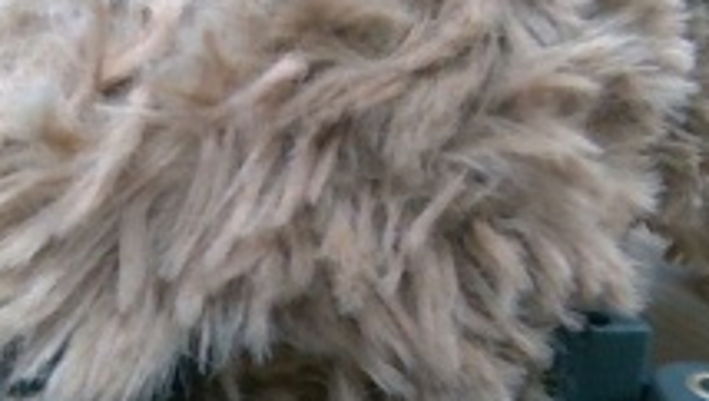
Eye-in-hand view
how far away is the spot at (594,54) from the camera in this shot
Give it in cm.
The spot at (594,54) sits about 7.4 cm away.
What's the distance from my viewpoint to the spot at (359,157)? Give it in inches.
I'd estimate 2.8 in.
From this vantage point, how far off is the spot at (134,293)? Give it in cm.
It's roughly 6.6 cm from the lens.
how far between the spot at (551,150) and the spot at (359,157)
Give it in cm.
The distance is about 1.8 cm.
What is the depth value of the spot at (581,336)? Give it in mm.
74 mm.
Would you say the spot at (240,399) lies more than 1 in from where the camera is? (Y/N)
Y
